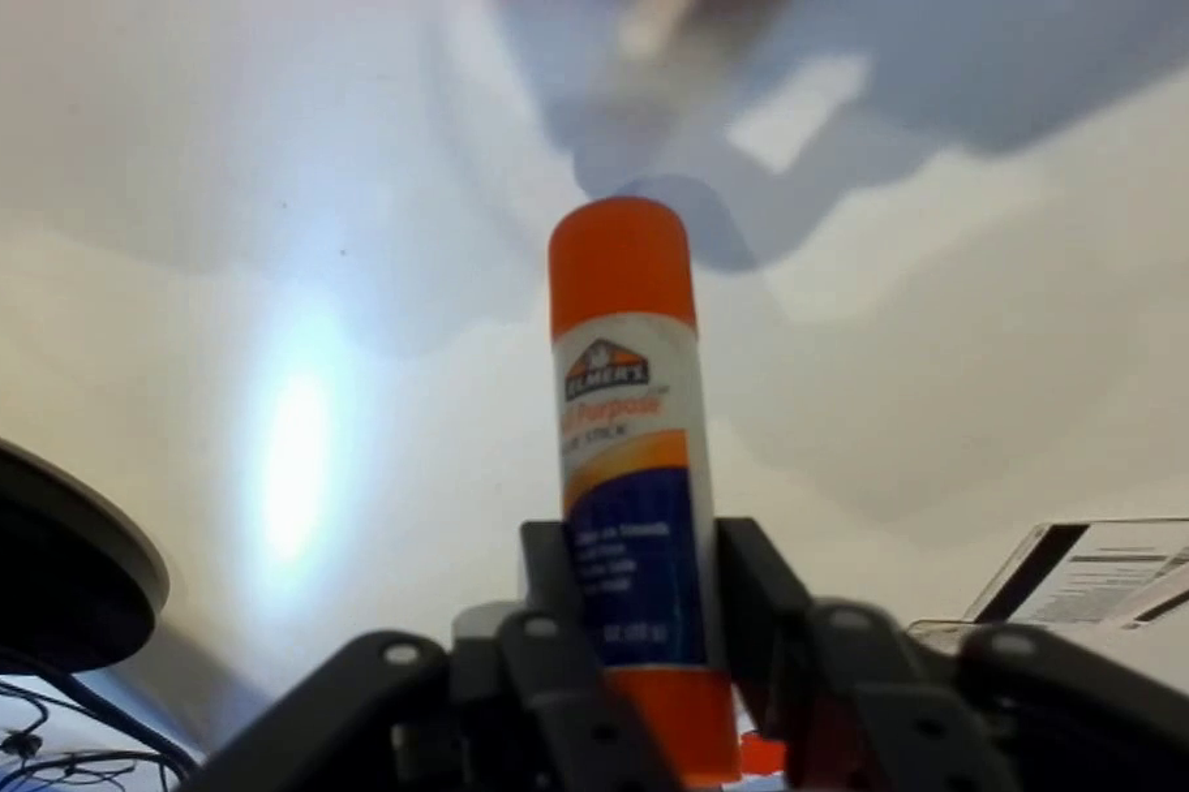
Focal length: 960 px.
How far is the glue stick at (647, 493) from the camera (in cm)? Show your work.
Actual size ≈ 2.5 cm
Edge pixels: (562, 502), (711, 487)
Size in the image = √((711 - 562)² + (502 - 487)²) = 150 px
Depth = focal length · actual size / size in the image = 960 · 2.5 / 150 = 16.0 cm
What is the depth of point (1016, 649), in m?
0.12
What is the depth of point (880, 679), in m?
0.11
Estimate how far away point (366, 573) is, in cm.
35.5
